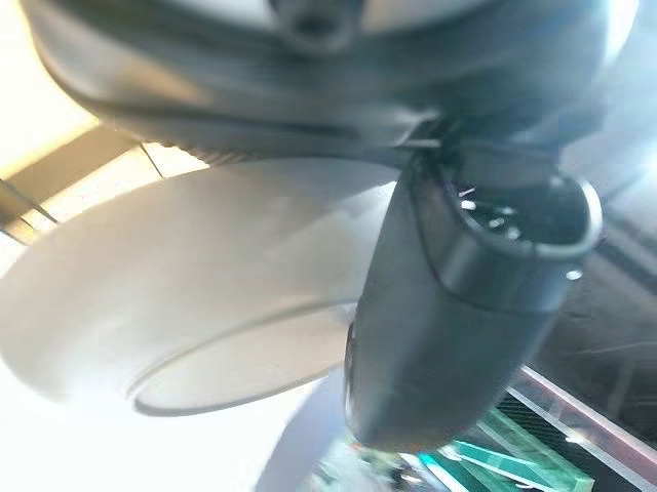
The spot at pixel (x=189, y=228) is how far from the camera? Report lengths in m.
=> 0.083 m
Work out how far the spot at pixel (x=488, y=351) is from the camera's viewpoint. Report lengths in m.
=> 0.068 m
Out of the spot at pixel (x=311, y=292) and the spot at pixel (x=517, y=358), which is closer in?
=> The spot at pixel (x=517, y=358)
